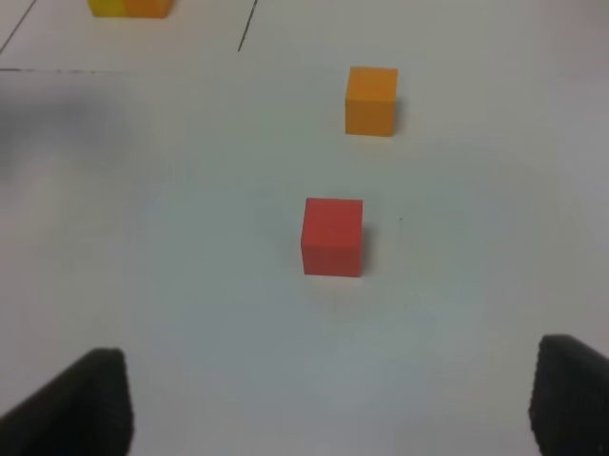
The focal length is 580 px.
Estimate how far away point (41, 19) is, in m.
0.62
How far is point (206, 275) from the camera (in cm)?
41.6
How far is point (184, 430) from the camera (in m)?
0.35
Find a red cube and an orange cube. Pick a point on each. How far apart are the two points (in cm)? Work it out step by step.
Red cube: pixel (330, 241), depth ≈ 38.4 cm
Orange cube: pixel (373, 85), depth ≈ 47.7 cm
Offset in the image plane ≈ 13.2 cm
Depth offset = 47.7 - 38.4 = 9.3 cm
Total distance = sqrt(offset in the image plane^2 + depth offset^2) = sqrt(13.2^2 + 9.3^2) = 16.1 cm
